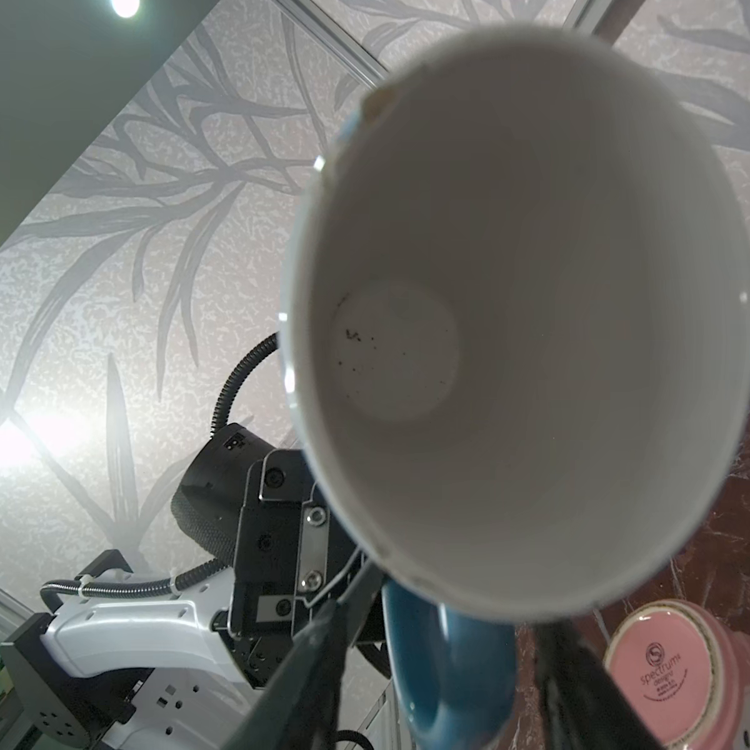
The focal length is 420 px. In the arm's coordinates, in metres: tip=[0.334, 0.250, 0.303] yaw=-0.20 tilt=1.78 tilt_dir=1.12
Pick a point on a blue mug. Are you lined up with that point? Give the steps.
Blue mug: pixel (464, 699)
Going straight down, the gripper lands at: (429, 619)
Offset right in the image ≈ 0.001 m
Offset up in the image ≈ -0.015 m
Image right, in the arm's axes = (cos(yaw), sin(yaw)) = (cos(-0.20), sin(-0.20)) = (0.980, -0.199)
Image up, in the arm's axes = (-sin(yaw), cos(yaw)) = (0.199, 0.980)
Move = offset right · image right + offset up · image up = 0.001 · (0.980, -0.199) + (-0.015) · (0.199, 0.980) = (-0.002, -0.015) m
Goal = tip + move = (0.334, 0.250) + (-0.002, -0.015) = (0.332, 0.235) m
Length of the move = √((-0.002)² + (-0.015)²) = 0.015 m
Lined up (within 0.02 m)? 0.015 < 0.02, so yes
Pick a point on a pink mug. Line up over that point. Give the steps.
Pink mug: pixel (702, 680)
Going straight down, the gripper lands at: (429, 619)
Offset right in the image ≈ 0.006 m
Offset up in the image ≈ 0.106 m (as if seen from straight overhead; perspective puts the point's pixel below the landing spot)
Image right, in the arm's axes = (cos(yaw), sin(yaw)) = (cos(-0.20), sin(-0.20)) = (0.980, -0.199)
Image up, in the arm's axes = (-sin(yaw), cos(yaw)) = (0.199, 0.980)
Move = offset right · image right + offset up · image up = 0.006 · (0.980, -0.199) + 0.106 · (0.199, 0.980) = (0.027, 0.103) m
Goal = tip + move = (0.334, 0.250) + (0.027, 0.103) = (0.361, 0.353) m
Length of the move = √(0.027² + 0.103²) = 0.106 m
Lined up to begin with (within 0.02 m)? 0.106 ≥ 0.02, so no
